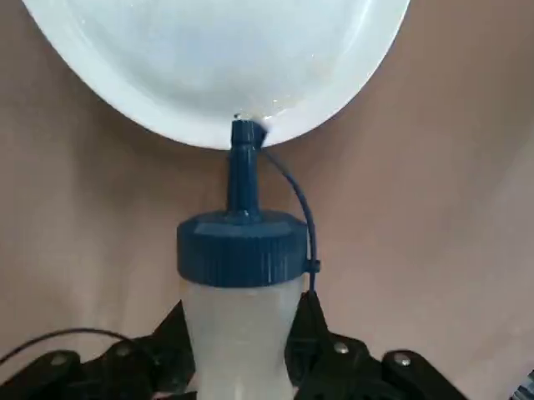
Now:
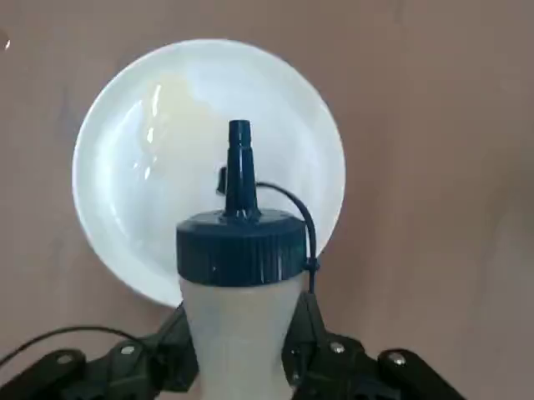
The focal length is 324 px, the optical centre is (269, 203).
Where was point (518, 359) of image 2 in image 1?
[510, 236]
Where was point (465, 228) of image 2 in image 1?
[521, 87]
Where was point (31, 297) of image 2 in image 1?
out of view
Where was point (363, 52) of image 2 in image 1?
out of view
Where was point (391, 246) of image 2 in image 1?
[436, 96]
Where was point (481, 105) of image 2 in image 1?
out of view
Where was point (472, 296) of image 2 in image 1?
[497, 169]
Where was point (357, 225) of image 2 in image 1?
[405, 60]
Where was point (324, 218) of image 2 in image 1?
[377, 35]
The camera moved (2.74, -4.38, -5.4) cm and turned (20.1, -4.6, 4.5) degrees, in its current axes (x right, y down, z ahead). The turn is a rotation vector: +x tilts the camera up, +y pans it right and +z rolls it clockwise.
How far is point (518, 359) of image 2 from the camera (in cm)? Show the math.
In image 1: (510, 236)
Lens distortion: small
Without the rotation = (510, 236) rotated by (-20.1, 4.6, -4.5) degrees = (587, 343)
Parallax in x = 587 - 518 = 69 px
Pixels from centre = 587 - 269 = 318 px
Depth = (focal length · move right - pixels from centre · move ahead) / parallax = (324 · 2.74 - 318 · (-5.4)) / 69 = (887.76 - (-1717.2)) / 69 = 2604.96 / 69 = 37.8 cm
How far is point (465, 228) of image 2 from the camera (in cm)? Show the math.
In image 1: (521, 87)
Lens distortion: small
Without the rotation = (521, 87) rotated by (-20.1, 4.6, -4.5) degrees = (539, 182)
Parallax in x = 539 - 465 = 74 px
Pixels from centre = 539 - 269 = 270 px
Depth = (focal length · move right - pixels from centre · move ahead) / parallax = (324 · 2.74 - 270 · (-5.4)) / 74 = (887.76 - (-1458)) / 74 = 2345.76 / 74 = 31.7 cm
